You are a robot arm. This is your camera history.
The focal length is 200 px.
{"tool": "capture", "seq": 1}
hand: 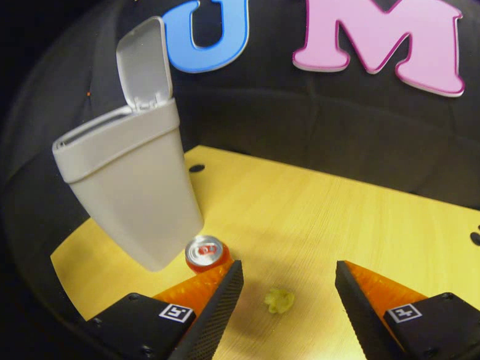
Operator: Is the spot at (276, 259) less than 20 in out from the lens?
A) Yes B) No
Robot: A
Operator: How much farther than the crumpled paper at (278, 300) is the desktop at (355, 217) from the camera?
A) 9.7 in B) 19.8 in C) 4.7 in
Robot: C
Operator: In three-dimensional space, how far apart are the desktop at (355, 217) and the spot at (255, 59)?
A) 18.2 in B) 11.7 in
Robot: A
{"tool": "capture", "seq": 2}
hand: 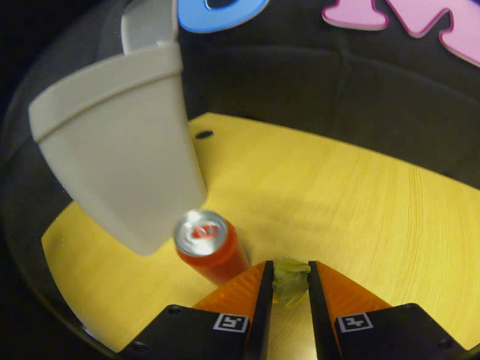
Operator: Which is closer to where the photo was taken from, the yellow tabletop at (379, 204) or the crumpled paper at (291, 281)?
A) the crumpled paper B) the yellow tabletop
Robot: A
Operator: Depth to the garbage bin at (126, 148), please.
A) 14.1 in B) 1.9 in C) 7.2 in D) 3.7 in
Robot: C
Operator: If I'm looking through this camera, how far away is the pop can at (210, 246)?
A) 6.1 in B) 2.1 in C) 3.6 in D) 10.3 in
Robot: A
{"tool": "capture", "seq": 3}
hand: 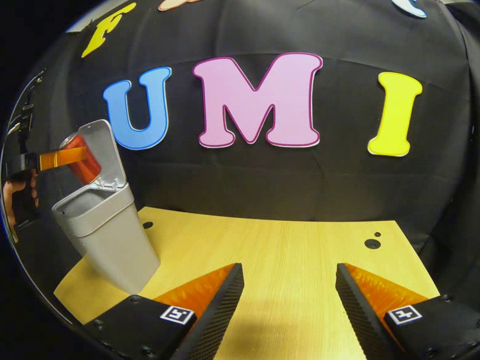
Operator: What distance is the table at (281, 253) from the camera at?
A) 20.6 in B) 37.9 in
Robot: A
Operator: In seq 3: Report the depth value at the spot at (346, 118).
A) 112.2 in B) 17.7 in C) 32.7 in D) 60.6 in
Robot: B
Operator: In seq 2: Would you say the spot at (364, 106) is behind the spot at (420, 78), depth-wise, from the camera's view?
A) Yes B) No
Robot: A
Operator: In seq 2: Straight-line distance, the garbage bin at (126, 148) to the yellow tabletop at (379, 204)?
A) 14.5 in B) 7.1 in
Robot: A
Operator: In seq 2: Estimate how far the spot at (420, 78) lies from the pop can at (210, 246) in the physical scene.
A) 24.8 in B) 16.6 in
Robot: B
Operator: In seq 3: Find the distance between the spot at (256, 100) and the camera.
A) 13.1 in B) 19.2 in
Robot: B
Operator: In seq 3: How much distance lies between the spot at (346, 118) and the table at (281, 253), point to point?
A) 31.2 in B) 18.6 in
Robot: B
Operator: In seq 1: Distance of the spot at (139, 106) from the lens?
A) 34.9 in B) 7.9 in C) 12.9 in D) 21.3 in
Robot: C
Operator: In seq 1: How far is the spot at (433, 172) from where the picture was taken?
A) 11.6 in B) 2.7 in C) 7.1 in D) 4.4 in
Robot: A
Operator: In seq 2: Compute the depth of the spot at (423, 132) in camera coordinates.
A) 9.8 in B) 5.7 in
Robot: A
